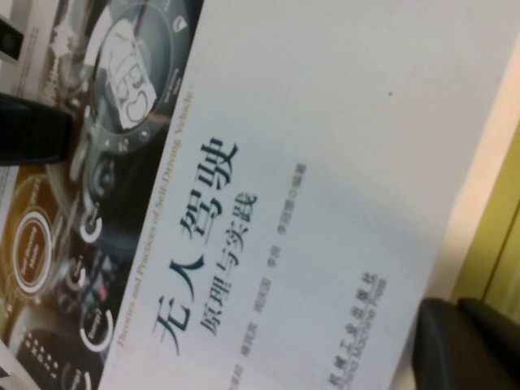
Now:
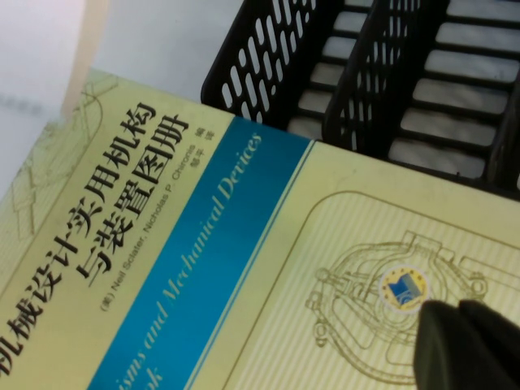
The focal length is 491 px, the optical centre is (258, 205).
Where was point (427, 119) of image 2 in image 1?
out of view
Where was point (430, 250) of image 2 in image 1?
out of view
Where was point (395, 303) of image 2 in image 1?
out of view
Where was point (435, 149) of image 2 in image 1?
out of view
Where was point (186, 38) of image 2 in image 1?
out of view
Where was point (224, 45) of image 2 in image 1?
out of view
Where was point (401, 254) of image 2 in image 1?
out of view
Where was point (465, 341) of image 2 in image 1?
on the gripper
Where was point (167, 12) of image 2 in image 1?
out of view
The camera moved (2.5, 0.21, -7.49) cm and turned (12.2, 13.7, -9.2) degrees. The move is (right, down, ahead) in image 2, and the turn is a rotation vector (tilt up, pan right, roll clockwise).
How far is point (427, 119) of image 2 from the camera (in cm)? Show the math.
In image 1: out of view, so can't triangulate
Depth by eye ≈ 34.1 cm
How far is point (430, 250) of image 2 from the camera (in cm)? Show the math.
In image 1: out of view, so can't triangulate
Depth by eye ≈ 18.2 cm
